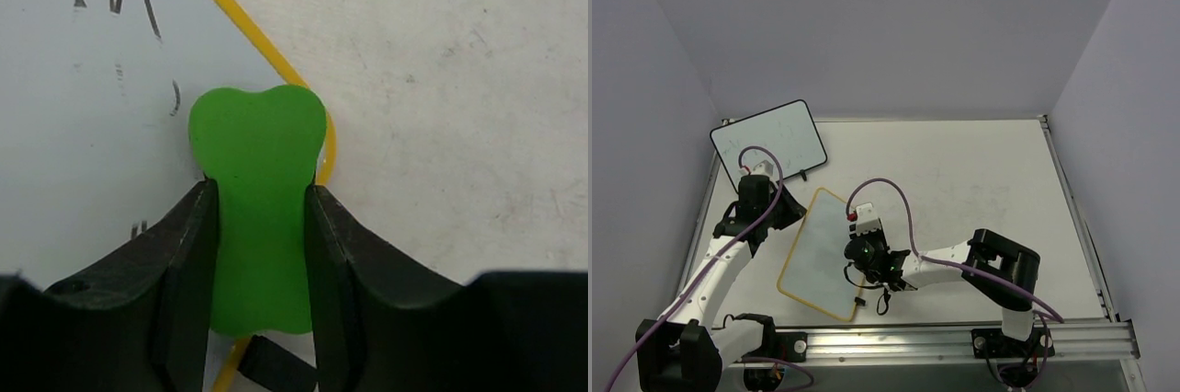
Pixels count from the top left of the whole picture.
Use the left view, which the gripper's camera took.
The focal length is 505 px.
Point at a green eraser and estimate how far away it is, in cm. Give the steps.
Position in the image: (255, 204)
Opposite edges: (256, 92), (267, 329)
Size in the image = √((267 - 256)² + (329 - 92)²) = 237 px
Actual size ≈ 6.8 cm
Depth = focal length · actual size / size in the image = 505 · 6.8 / 237 = 14.5 cm
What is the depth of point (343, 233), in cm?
10.0
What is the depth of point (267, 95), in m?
0.14
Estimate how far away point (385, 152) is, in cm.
22.3
